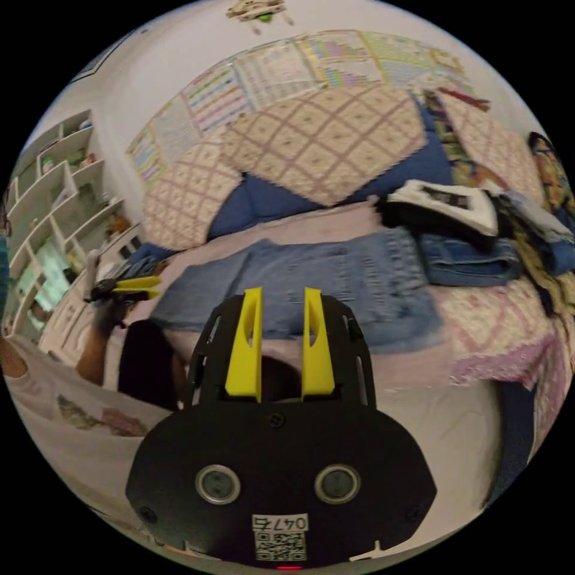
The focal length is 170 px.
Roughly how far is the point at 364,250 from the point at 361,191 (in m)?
0.545

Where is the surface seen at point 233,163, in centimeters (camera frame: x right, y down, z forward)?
(-39.3, -90.1, 95.4)

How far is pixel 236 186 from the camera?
3.398 ft

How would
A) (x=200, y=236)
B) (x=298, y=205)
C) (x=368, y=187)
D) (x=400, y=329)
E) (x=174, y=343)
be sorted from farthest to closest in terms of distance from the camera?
(x=200, y=236), (x=298, y=205), (x=368, y=187), (x=174, y=343), (x=400, y=329)

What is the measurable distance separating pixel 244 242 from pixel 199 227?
50.4 cm

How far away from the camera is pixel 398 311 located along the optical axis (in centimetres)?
33.4

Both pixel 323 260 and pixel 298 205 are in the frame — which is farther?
pixel 298 205

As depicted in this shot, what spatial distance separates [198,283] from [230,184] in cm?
75.4

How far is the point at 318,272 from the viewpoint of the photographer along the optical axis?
531 millimetres

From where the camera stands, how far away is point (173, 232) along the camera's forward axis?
1258 mm

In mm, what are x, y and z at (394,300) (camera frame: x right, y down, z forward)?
(253, 22, 362)

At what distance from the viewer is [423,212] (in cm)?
36.6

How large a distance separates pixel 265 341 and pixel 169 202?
5.053ft

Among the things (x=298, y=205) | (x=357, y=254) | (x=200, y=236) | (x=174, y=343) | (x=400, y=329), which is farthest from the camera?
(x=200, y=236)

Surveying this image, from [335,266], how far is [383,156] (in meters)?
0.762

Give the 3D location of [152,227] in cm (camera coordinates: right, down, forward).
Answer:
(-143.3, -66.6, 134.4)

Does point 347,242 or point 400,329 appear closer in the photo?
point 400,329

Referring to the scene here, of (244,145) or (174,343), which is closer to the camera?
(174,343)

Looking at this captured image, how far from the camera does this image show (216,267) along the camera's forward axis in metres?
0.840

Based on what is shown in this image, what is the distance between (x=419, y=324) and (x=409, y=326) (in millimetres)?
22

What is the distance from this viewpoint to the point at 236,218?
1.131m

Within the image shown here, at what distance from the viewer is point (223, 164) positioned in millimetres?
960

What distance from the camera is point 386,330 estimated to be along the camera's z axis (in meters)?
0.318
